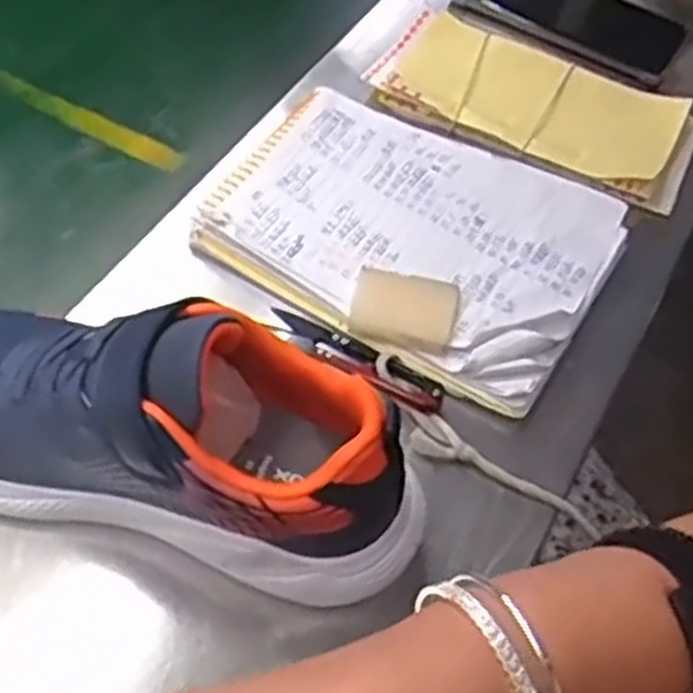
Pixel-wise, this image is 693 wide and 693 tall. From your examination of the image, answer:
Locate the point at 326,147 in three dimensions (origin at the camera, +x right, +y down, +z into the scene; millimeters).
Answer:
(-12, -121, 563)

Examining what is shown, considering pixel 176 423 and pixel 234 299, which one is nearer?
pixel 176 423

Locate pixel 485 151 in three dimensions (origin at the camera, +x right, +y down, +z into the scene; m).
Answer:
(0.085, -0.120, 0.575)

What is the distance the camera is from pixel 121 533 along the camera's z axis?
41.3 cm

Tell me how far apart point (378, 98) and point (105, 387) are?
32.8 cm

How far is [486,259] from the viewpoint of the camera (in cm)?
52.6

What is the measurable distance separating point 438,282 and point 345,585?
18.2cm

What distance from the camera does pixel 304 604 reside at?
0.404 meters

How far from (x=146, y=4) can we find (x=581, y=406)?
0.609 metres

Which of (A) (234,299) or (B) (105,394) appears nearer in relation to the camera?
(B) (105,394)

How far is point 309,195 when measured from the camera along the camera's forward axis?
0.542 m

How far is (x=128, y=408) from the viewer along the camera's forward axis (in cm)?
34.5

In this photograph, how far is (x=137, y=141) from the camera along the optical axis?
60.2cm

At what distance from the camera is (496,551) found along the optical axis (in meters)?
0.451

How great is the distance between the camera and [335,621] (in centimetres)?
40.4

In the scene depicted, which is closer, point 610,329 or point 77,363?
point 77,363

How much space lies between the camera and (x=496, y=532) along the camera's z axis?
0.454m

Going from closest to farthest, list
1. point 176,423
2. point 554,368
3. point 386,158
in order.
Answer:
point 176,423 → point 554,368 → point 386,158

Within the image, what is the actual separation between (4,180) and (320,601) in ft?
1.108

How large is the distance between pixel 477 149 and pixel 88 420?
322 mm

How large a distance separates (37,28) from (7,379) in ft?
2.121

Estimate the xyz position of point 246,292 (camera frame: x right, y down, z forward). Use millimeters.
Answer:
(-55, -30, 509)

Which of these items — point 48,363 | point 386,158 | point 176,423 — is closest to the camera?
point 176,423
